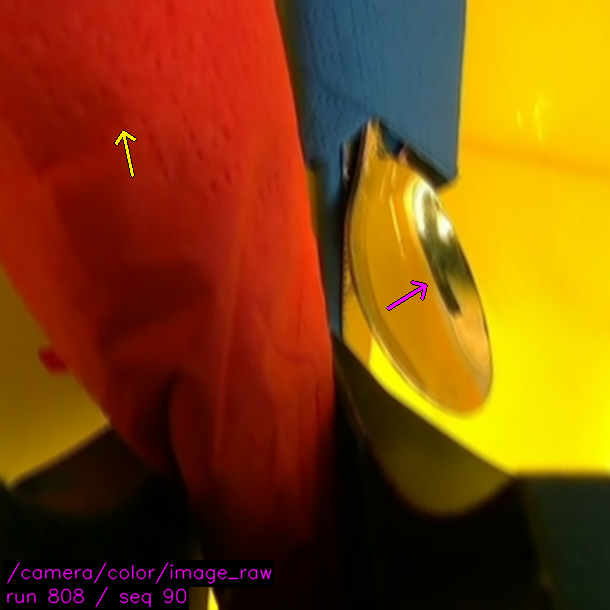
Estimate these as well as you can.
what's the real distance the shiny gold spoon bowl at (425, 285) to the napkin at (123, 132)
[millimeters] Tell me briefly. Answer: 100 millimeters or so.
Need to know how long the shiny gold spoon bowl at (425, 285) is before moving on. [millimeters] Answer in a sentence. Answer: I'd put the shiny gold spoon bowl at (425, 285) at 65 millimeters.
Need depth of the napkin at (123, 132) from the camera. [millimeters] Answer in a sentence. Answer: The camera is 73 millimeters from the napkin at (123, 132).
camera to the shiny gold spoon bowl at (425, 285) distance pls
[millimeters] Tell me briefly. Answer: Roughly 158 millimeters.
